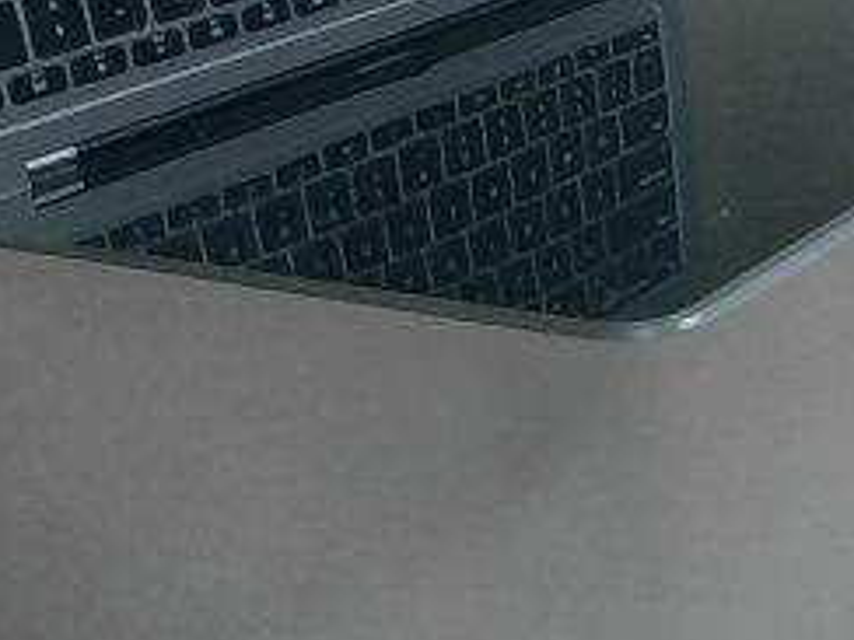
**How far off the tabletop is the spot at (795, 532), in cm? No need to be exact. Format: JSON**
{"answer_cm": 0}

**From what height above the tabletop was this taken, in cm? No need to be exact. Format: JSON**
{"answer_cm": 33}

